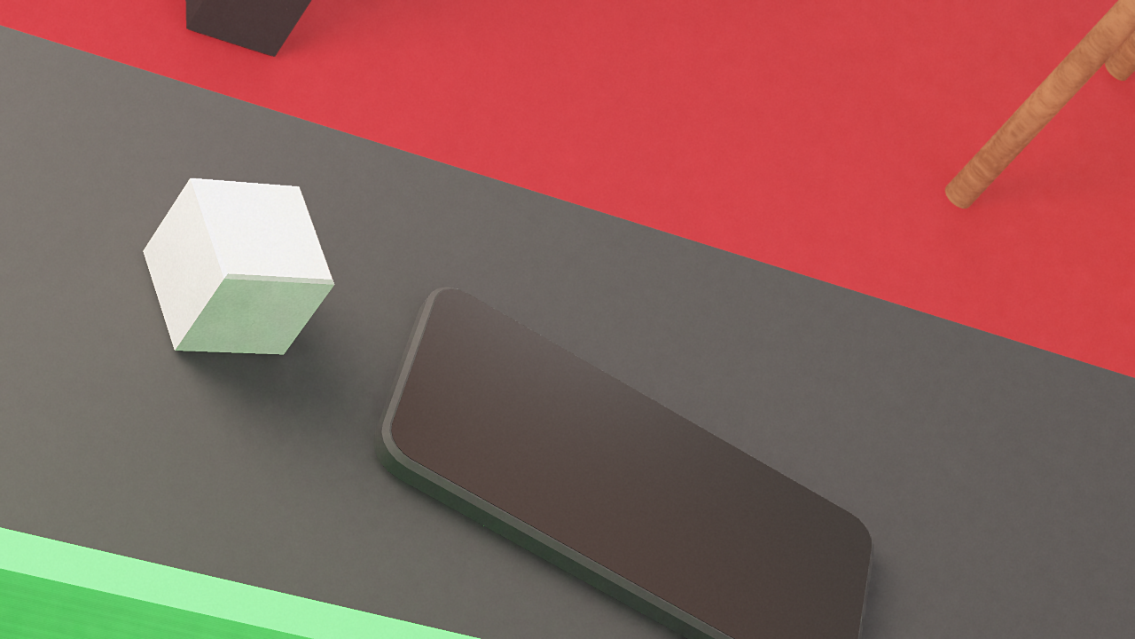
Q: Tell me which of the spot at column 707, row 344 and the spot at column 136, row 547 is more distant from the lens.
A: the spot at column 707, row 344
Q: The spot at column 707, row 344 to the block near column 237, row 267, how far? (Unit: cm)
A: 18.2 centimeters
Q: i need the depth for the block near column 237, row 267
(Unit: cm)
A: 69.8 centimeters
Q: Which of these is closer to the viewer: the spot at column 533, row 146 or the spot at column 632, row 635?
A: the spot at column 632, row 635
